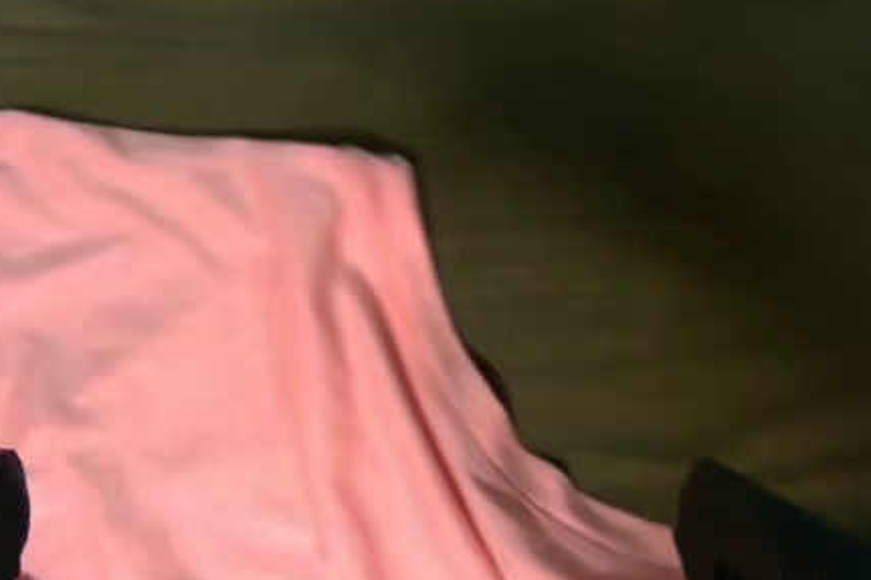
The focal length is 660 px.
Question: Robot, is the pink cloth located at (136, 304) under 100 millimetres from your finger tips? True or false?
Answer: false

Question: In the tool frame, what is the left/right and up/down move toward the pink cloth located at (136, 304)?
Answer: left by 95 millimetres, then down by 62 millimetres

